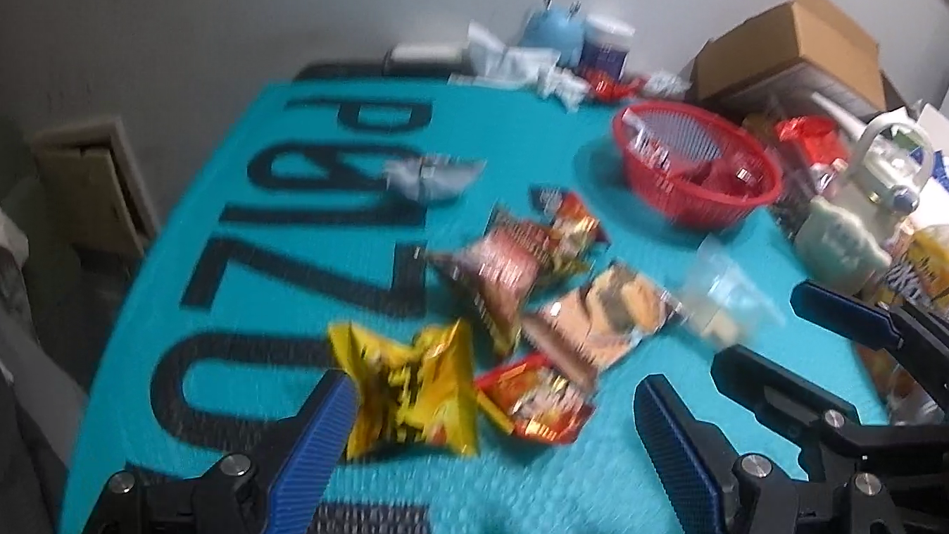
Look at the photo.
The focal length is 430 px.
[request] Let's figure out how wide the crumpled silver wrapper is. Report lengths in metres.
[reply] Roughly 0.04 meters.
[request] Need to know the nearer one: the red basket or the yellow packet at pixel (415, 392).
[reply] The yellow packet.
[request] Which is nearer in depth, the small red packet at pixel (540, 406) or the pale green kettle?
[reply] The small red packet.
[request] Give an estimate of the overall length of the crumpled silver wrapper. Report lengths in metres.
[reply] Roughly 0.07 meters.
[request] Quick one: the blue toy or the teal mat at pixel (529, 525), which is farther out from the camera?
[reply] The blue toy.
